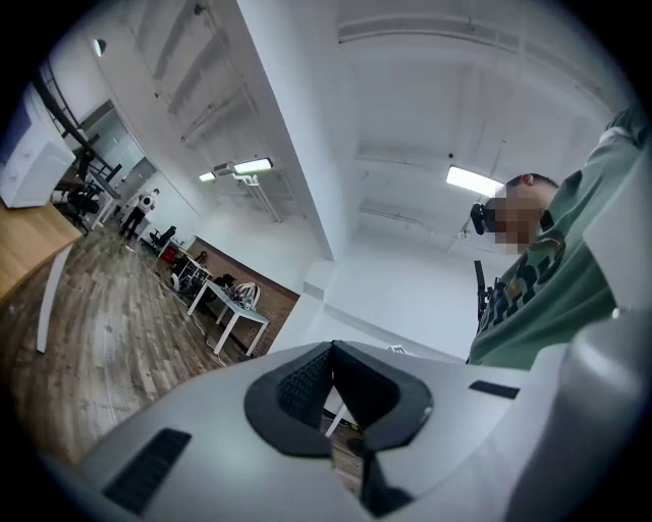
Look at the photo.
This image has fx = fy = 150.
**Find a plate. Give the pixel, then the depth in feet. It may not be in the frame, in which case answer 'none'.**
none

